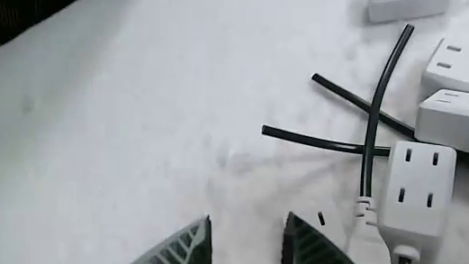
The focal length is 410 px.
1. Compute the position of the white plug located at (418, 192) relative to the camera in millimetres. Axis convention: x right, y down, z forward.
(80, 19, 172)
